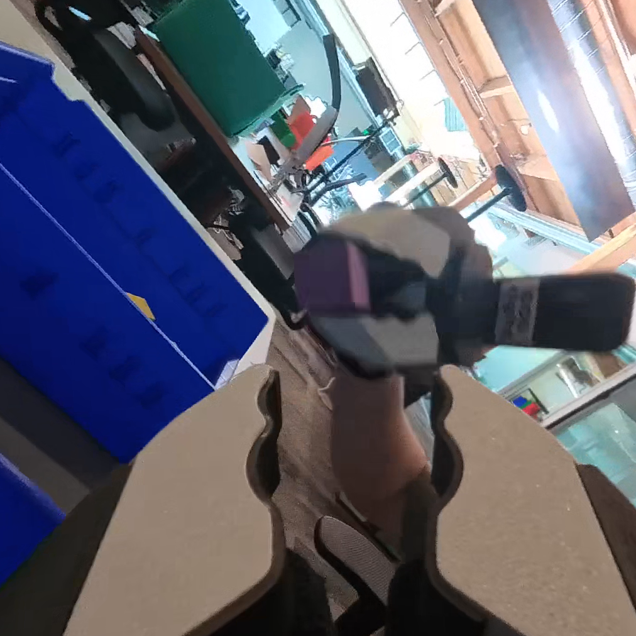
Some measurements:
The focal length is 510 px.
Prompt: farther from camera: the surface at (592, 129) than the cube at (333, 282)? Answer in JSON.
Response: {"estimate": true}

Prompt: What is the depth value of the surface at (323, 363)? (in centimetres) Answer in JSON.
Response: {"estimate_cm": 393.6}

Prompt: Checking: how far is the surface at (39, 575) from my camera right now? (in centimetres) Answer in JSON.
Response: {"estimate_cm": 7.0}

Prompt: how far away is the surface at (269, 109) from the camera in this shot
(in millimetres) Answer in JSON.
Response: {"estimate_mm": 2063}

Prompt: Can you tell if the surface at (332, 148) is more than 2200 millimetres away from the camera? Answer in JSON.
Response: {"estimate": true}

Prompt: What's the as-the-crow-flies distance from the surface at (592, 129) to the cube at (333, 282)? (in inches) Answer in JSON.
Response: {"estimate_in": 189.2}

